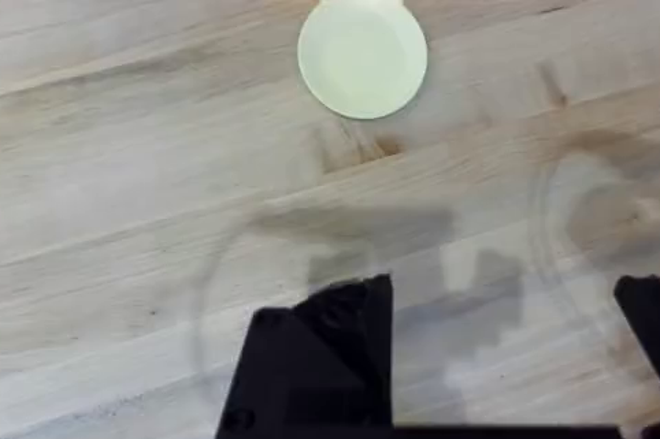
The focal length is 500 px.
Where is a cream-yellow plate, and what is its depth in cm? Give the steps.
Location: (360, 40)
Edges: (299, 59), (426, 59)
Size in the image = 426 - 299 = 127 px
True size ~ 11.3 cm
Depth = focal length * true size / size in the image = 500 * 11.3 / 127 = 44.5 cm
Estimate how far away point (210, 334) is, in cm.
43.9
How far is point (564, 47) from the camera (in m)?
0.47
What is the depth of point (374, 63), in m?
0.45
